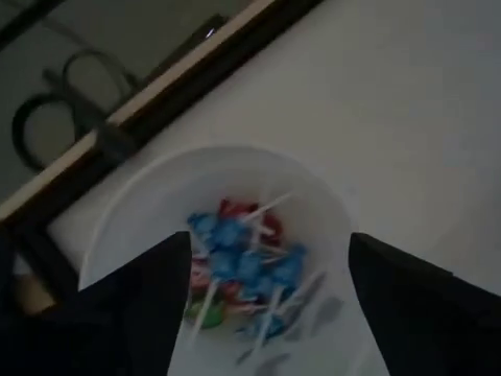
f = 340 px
**Question:** What lateral direction should the gripper take to retreat from the white bucket located at 181,186?
**Answer:** right

**Question:** Would the white stick located at 215,281 need to travel left to come in line with the gripper, which stays still? Yes or no?
**Answer:** No.

**Question:** For the gripper to avoid the white stick located at 215,281, is the correct image-space direction down or up?
**Answer:** up

**Question:** In the image, should the white bucket located at 181,186 move up or down to reach the white stick located at 215,281?
**Answer:** down

